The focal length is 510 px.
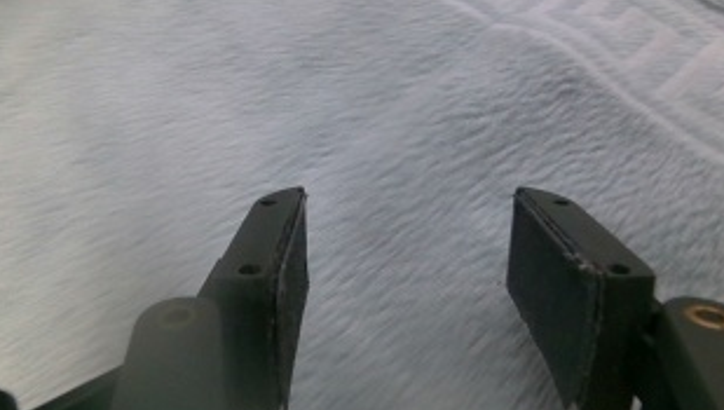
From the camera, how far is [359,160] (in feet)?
0.478

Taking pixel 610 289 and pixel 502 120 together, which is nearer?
pixel 610 289

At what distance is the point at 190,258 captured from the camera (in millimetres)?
141

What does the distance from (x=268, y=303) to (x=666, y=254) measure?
93 mm

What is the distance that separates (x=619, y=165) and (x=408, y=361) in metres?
0.073

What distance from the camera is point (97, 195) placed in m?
0.159

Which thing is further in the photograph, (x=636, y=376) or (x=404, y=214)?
(x=404, y=214)

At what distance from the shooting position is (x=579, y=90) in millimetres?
142

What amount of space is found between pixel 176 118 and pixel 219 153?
2.4cm

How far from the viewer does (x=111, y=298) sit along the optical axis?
0.140m

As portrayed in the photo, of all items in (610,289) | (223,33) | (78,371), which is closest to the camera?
(610,289)

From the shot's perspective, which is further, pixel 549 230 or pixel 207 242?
pixel 207 242

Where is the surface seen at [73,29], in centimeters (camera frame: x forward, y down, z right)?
(20.8, -7.3, -11.9)

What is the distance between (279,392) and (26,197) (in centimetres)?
13.4

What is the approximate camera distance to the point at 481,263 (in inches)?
4.87

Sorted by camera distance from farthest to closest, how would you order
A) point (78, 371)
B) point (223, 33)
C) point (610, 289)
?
point (223, 33) → point (78, 371) → point (610, 289)

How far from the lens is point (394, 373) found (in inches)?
4.52

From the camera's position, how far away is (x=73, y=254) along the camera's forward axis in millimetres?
150

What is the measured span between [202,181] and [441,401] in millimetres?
93

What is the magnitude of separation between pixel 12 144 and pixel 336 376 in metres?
0.147

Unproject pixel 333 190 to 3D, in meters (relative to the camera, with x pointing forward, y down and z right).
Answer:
(0.142, -0.004, -0.008)

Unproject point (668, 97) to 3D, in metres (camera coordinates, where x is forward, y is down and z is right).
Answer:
(0.135, -0.029, 0.082)

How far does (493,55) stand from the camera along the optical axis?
15.4cm
